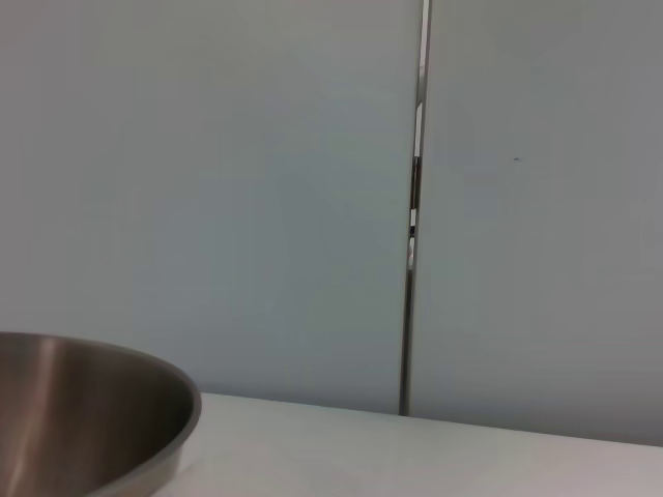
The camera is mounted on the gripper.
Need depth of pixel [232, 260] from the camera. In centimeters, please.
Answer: Approx. 54.1 centimeters
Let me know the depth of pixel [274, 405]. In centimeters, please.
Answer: Approx. 53.5 centimeters
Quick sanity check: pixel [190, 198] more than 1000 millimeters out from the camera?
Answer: No
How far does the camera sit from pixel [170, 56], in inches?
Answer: Approx. 20.9 inches
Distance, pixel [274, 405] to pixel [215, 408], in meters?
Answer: Approx. 0.049 meters
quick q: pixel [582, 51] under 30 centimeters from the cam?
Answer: No
